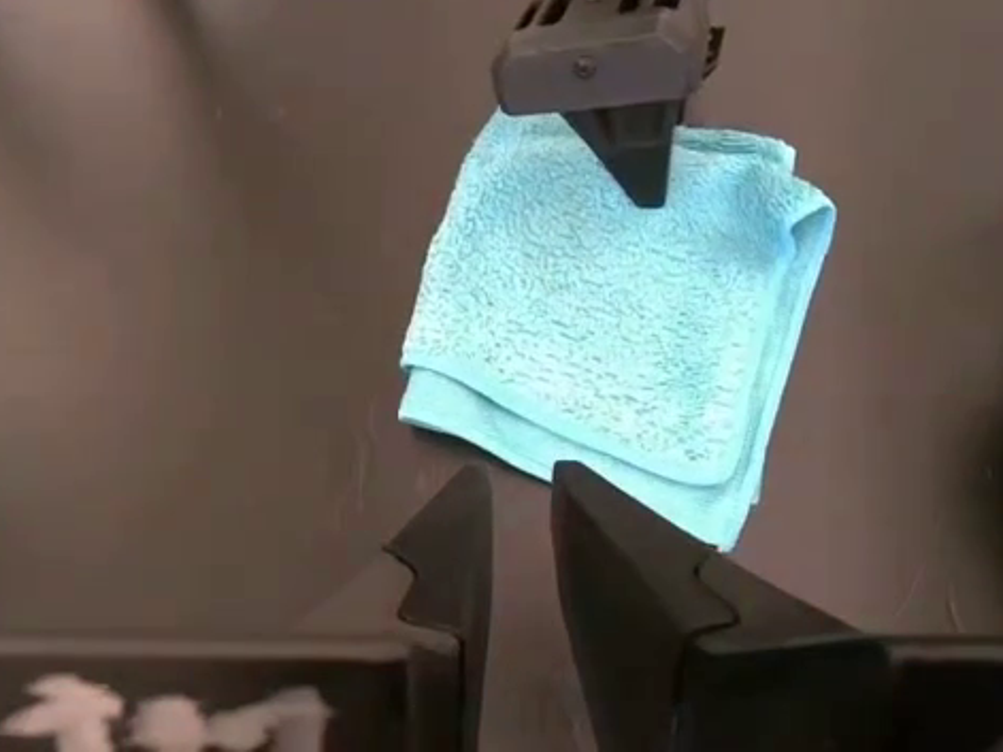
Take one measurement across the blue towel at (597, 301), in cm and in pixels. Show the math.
Physical span ≈ 15.5 cm
Edges: (428, 253), (791, 356)
Span in the image = √((791 - 428)² + (356 - 253)²) = 377 px
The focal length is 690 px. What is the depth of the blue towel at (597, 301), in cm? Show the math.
Depth = focal length · physical span / span in the image = 690 · 15.5 / 377 = 28.4 cm
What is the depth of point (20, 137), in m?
0.375
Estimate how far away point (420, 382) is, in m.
0.292
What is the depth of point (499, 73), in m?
0.196
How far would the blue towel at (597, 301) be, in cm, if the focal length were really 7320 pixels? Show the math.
Depth = focal length · physical span / span in the image = 7320 · 15.5 / 377 = 301.0 cm
